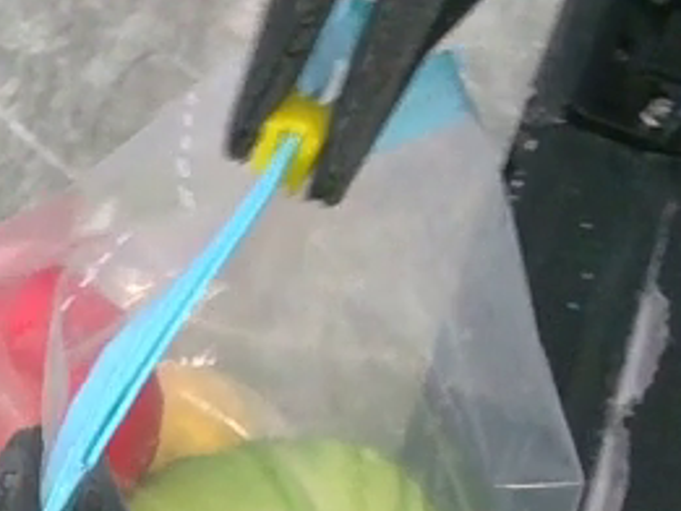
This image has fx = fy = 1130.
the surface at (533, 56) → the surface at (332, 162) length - 15.6 in
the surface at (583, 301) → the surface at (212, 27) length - 7.8 in
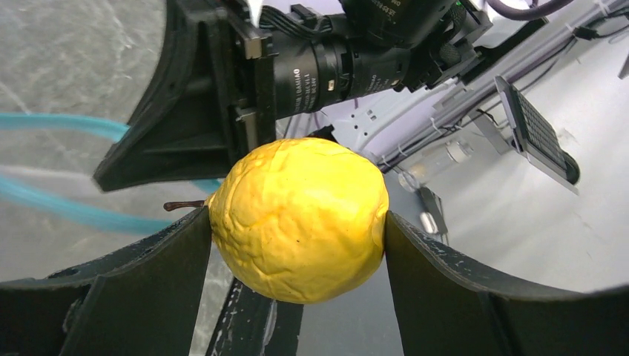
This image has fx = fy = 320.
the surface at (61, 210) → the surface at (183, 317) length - 13.6 in
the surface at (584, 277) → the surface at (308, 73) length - 53.1 in
